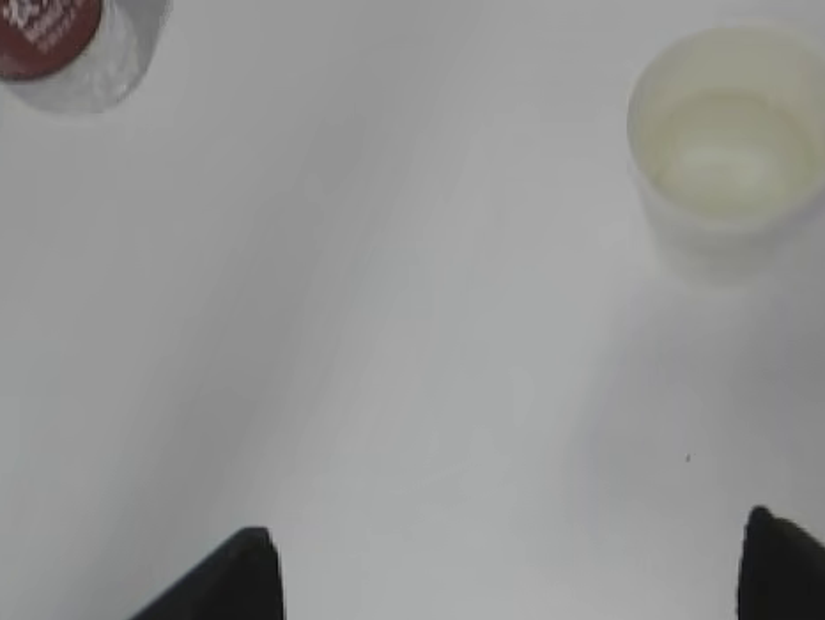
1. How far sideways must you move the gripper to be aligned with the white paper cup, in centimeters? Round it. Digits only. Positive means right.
9
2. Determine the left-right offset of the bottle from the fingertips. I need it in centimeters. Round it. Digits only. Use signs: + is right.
-19
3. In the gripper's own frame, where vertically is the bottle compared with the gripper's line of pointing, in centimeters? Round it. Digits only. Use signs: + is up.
5
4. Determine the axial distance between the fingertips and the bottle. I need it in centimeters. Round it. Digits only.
33
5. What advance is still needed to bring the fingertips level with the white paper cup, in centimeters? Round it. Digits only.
24
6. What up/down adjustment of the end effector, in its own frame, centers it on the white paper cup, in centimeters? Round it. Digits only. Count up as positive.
3
